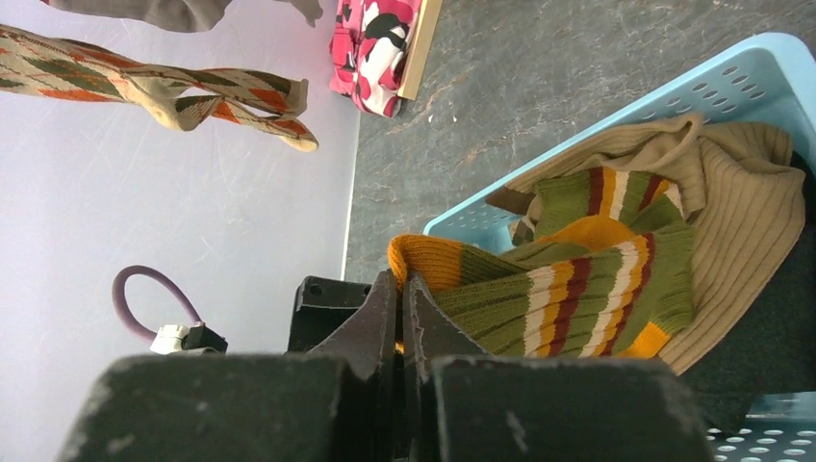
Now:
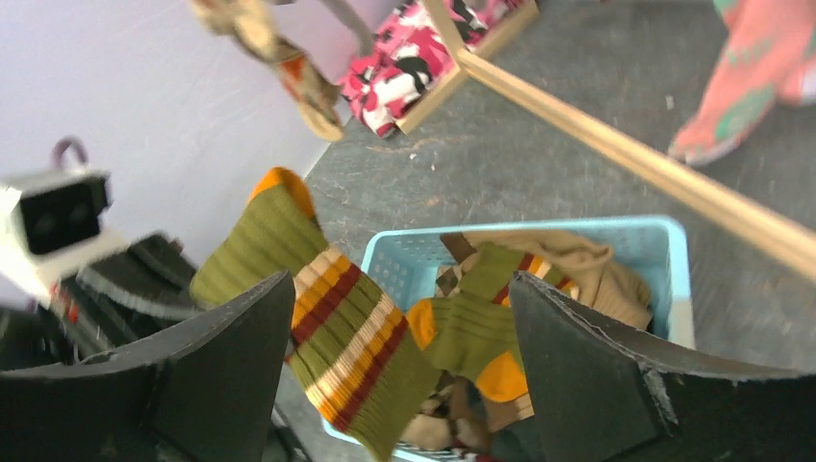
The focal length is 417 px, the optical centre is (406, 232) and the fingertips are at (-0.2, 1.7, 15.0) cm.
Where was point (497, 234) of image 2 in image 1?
[544, 168]
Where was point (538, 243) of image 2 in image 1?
[599, 155]
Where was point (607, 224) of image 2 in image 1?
[678, 86]
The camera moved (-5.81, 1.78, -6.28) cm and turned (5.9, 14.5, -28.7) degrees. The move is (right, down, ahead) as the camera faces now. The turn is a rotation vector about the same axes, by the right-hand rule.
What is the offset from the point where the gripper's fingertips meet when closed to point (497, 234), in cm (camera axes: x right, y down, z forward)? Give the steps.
Same point in image 1: (544, 168)
Lens distortion: small
With the camera's turn undone = (544, 168) rotated by (-5.9, -14.5, 28.7) degrees = (440, 257)
Parallax in x = 440 − 497 = -57 px
Pixels from centre = 440 − 406 = 34 px
Depth = (focal length × move right − pixels from centre × move ahead) ÷ parallax = (417 × (-5.81) − 34 × (-6.28)) ÷ (-57) = (-2422.77 − (-213.52)) ÷ (-57) = -2209.25 ÷ (-57) = 38.8 cm
Right of the camera = (x − centre x) × depth ÷ focal length = (497 − 406) × 38.8 ÷ 417 = 8.5 cm
Down from the camera = (y − centre y) × depth ÷ focal length = (234 − 232) × 38.8 ÷ 417 = 0.2 cm
Offset = (right, down, depth) − fingertips = (8.5, 0.2, 38.8) − (-0.2, 1.7, 15.0) = (8.7, -1.5, 23.8) cm
Is that point where the fingertips would close? no
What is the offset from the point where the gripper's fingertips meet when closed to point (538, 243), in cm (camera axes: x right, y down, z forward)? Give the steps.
Same point in image 1: (599, 155)
Lens distortion: small
With the camera's turn undone = (599, 155) rotated by (-5.9, -14.5, 28.7) degrees = (487, 270)
Parallax in x = 487 − 538 = -51 px
Pixels from centre = 487 − 406 = 81 px
Depth = (focal length × move right − pixels from centre × move ahead) ÷ parallax = (417 × (-5.81) − 81 × (-6.28)) ÷ (-51) = (-2422.77 − (-508.68)) ÷ (-51) = -1914.09 ÷ (-51) = 37.5 cm
Right of the camera = (x − centre x) × depth ÷ focal length = (538 − 406) × 37.5 ÷ 417 = 11.9 cm
Down from the camera = (y − centre y) × depth ÷ focal length = (243 − 232) × 37.5 ÷ 417 = 1.0 cm
Offset = (right, down, depth) − fingertips = (11.9, 1.0, 37.5) − (-0.2, 1.7, 15.0) = (12.1, -0.7, 22.5) cm
Is that point where the fingertips would close? no
